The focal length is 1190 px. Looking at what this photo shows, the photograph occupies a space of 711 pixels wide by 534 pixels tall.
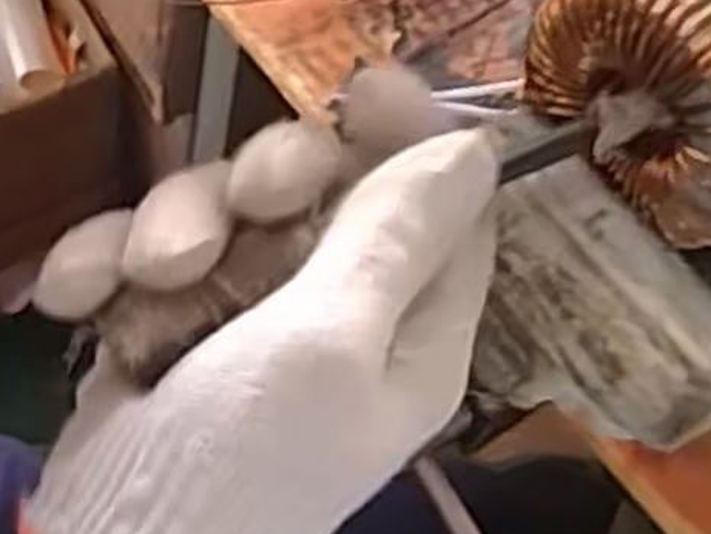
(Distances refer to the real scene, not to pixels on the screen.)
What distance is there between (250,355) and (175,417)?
23mm

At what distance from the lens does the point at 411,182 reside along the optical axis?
0.293 meters

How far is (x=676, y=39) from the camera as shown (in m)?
0.305

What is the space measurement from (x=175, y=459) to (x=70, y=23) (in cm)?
86.1

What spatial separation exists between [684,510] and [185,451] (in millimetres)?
236

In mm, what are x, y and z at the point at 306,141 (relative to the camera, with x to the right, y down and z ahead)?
(-13, -32, 307)

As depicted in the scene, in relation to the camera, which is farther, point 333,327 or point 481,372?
point 481,372

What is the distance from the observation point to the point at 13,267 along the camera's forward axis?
3.852 ft

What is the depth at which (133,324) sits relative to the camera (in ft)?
0.965

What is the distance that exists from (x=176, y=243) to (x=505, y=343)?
0.102m

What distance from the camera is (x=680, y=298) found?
33.0cm

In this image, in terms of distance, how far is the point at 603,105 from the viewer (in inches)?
12.88

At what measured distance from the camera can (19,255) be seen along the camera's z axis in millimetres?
1131

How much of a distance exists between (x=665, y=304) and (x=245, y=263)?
11.1cm

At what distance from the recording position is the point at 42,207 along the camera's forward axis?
43.67 inches

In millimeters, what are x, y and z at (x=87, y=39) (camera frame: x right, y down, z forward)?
(-242, -206, 1061)

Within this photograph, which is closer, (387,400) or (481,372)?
(387,400)

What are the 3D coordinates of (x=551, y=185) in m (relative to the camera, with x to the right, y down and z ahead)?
(0.052, -0.022, 0.341)

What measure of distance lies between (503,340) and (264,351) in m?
0.092

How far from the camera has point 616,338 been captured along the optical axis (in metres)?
0.327

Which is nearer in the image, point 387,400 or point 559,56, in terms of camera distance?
point 387,400
